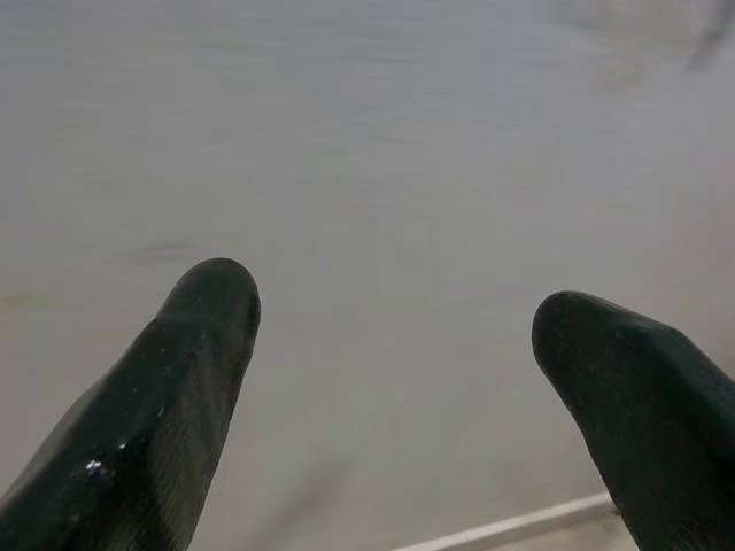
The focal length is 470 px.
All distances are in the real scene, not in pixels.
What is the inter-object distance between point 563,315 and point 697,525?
0.04 m

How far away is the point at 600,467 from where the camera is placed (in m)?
0.08

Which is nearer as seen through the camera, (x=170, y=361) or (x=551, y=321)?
(x=170, y=361)

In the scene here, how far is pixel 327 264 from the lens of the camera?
0.889 ft

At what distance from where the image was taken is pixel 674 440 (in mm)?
63

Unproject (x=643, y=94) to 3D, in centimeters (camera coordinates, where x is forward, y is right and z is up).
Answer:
(25.1, 14.9, 9.8)

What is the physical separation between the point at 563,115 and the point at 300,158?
0.14 metres

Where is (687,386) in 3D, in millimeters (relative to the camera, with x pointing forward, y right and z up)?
(63, 43, -15)

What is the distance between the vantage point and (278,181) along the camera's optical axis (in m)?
0.23

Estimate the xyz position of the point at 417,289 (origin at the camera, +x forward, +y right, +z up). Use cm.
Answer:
(30.7, 3.2, -1.0)

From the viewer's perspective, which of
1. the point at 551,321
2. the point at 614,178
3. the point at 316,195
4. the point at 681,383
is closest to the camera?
the point at 681,383

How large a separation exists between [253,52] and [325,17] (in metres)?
0.03

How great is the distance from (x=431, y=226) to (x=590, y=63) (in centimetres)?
11.5

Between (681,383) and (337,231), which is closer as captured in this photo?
(681,383)

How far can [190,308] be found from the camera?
0.258 feet

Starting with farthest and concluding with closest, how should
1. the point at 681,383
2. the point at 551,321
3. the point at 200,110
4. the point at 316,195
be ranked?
the point at 316,195
the point at 200,110
the point at 551,321
the point at 681,383

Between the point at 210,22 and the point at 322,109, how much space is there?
0.181ft

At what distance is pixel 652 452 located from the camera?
0.221 feet

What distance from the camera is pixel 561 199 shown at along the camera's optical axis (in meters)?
0.29

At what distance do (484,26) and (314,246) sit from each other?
135 millimetres

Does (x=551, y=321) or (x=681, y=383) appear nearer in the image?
(x=681, y=383)

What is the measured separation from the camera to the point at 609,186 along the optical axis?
29.2 centimetres

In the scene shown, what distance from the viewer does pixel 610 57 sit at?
0.757 feet
